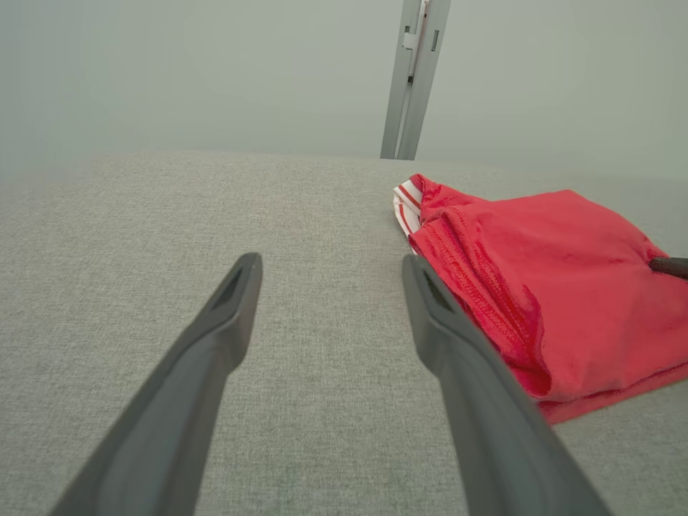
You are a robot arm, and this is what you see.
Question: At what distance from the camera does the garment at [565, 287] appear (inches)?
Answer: 9.0 in

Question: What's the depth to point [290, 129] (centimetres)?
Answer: 73.2 cm

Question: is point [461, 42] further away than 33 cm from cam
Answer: yes

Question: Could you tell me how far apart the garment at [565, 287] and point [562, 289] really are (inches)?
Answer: 0.1 in

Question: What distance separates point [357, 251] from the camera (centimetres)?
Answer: 28.4 cm

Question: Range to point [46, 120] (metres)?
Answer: 0.682 m

